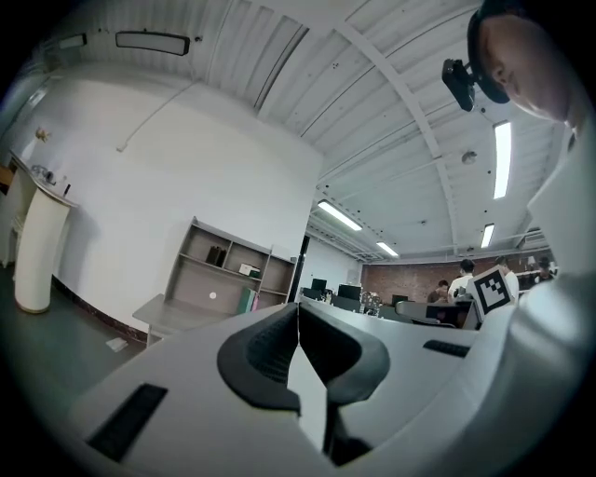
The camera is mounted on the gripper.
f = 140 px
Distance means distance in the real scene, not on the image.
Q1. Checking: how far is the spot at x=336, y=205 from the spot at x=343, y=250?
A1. about 2.51 m

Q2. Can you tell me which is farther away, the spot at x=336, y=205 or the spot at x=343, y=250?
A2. the spot at x=343, y=250

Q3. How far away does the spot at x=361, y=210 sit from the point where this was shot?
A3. about 2.95 m

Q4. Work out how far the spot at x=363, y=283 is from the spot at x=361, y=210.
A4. about 3.91 m

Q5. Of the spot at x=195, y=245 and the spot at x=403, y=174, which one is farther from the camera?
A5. the spot at x=403, y=174

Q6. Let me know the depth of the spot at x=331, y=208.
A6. about 2.39 m

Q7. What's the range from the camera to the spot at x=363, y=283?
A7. about 5.51 m

